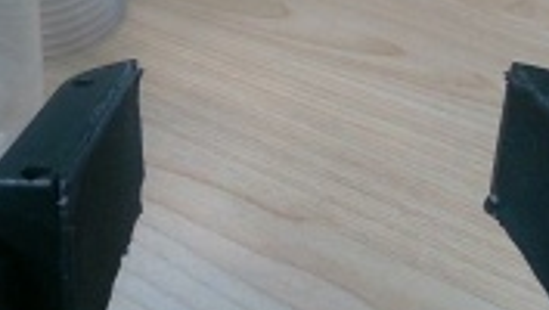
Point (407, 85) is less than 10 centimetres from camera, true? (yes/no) No
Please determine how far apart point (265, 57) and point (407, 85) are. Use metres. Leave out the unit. 0.056
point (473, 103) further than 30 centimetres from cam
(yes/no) No
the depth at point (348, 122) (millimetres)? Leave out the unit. 242
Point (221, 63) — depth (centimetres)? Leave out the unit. 25.6
